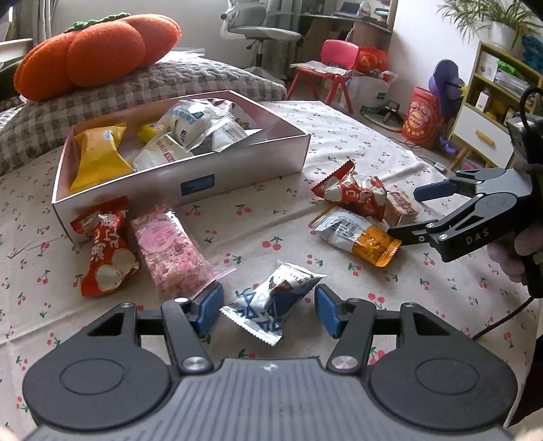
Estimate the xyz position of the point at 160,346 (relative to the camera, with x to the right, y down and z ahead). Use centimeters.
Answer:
(-6.6, 7.1, 13.3)

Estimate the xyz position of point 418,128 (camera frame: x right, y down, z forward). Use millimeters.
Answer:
(927, -635, 1270)

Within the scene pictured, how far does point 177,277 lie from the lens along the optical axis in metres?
0.145

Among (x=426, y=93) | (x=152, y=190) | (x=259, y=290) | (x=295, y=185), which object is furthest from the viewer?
(x=426, y=93)

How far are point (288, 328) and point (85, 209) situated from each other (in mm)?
176

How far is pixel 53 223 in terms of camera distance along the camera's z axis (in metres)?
0.189

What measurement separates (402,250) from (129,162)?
0.309 metres

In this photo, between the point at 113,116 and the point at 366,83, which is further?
the point at 366,83

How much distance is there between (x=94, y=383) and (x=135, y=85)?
17.99 inches

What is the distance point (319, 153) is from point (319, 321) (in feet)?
0.779

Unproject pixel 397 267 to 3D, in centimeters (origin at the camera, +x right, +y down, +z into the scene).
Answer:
(11.0, 3.2, 19.4)

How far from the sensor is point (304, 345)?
0.142 m

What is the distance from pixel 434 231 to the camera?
0.555ft

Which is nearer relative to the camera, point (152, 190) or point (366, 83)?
point (152, 190)

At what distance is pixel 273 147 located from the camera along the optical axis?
235 mm

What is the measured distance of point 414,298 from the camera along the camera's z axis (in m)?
0.173

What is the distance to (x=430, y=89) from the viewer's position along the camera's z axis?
111.0 cm

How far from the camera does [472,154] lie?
41.58 inches

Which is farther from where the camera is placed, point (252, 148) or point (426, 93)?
point (426, 93)

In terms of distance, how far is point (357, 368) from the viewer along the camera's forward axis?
5.6 cm

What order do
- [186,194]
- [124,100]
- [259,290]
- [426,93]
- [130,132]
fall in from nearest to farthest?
[259,290] < [186,194] < [130,132] < [124,100] < [426,93]

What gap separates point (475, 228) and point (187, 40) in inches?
94.45

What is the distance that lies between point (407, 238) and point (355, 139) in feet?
0.805
